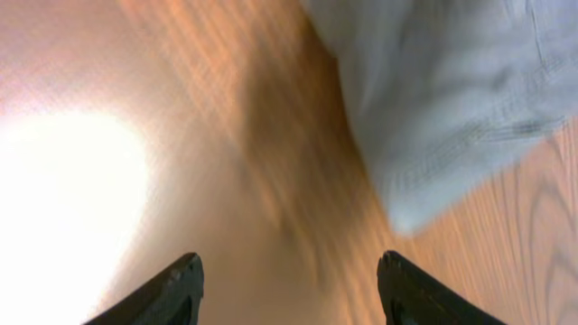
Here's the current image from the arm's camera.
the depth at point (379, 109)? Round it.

9 in.

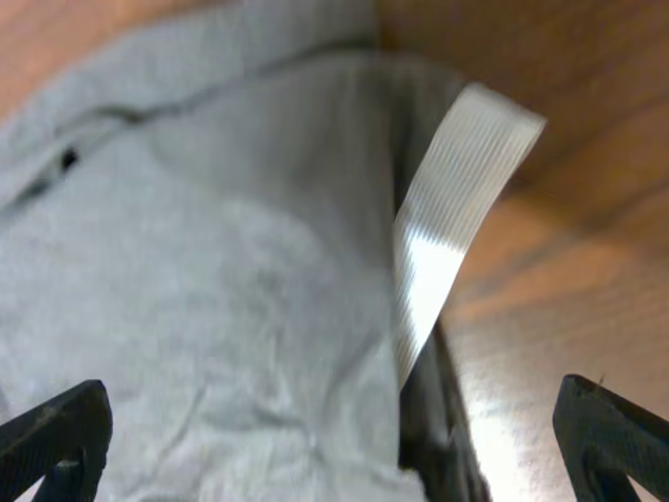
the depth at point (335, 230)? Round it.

7 in.

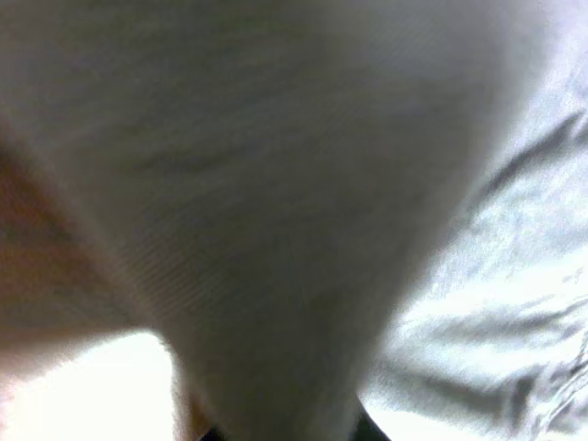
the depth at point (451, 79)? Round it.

4 in.

